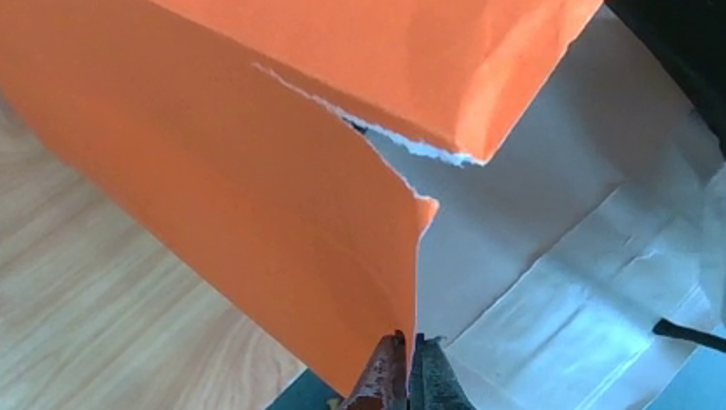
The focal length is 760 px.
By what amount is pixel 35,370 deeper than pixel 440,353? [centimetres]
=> 18.7cm
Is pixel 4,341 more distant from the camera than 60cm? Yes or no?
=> No
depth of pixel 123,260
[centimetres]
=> 33.2cm
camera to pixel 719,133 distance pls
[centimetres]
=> 21.3cm
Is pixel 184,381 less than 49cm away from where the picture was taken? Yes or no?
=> Yes
